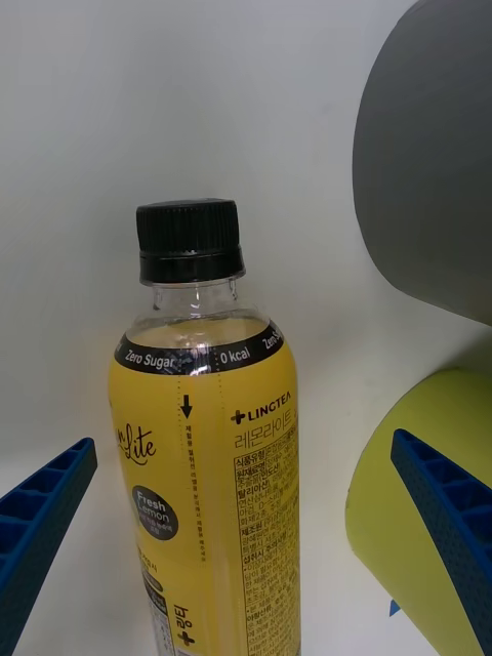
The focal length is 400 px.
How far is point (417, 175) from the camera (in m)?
0.155
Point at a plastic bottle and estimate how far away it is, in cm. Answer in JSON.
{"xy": [211, 483], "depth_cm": 11.5}
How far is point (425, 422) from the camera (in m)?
0.232
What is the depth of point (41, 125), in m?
0.123
